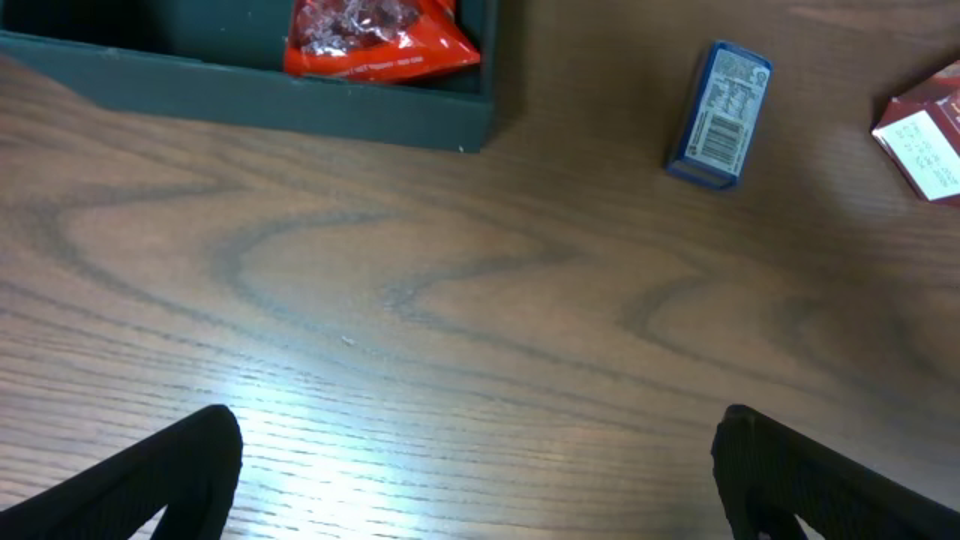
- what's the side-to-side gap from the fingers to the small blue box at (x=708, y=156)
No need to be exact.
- Right by 5 in.
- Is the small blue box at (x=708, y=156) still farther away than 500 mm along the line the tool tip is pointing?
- No.
